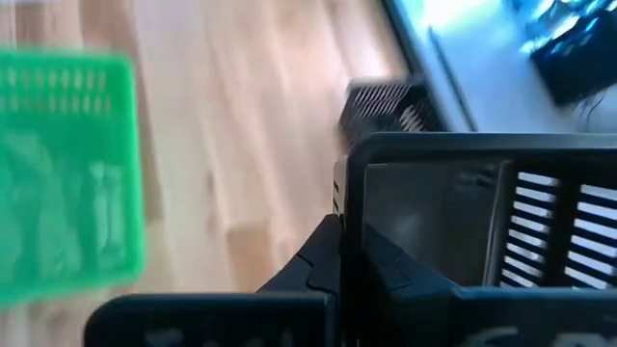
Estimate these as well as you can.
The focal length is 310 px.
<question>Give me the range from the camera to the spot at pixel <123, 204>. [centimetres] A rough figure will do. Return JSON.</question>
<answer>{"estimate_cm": 25}</answer>
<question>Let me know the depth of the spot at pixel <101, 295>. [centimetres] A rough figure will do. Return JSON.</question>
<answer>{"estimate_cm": 22}</answer>
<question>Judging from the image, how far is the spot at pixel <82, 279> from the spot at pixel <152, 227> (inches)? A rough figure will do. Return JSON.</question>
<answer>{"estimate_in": 3}</answer>
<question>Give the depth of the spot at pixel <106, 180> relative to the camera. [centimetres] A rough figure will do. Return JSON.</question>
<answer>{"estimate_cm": 25}</answer>
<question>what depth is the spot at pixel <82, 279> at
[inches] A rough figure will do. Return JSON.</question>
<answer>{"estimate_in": 7}</answer>
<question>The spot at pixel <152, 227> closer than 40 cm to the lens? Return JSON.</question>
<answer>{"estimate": true}</answer>
